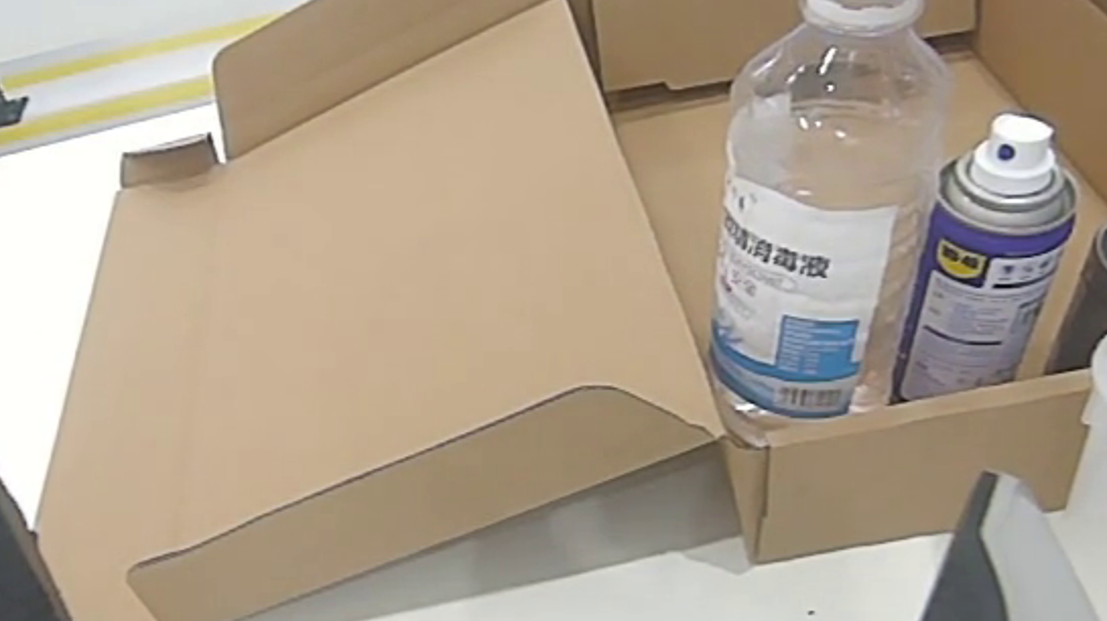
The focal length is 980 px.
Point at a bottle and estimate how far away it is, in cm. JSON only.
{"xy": [835, 112], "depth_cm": 26.8}
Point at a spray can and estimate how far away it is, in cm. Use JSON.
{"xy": [1008, 201], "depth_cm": 29.4}
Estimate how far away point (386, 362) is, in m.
0.380
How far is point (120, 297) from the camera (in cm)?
47.5
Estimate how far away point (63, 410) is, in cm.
43.1
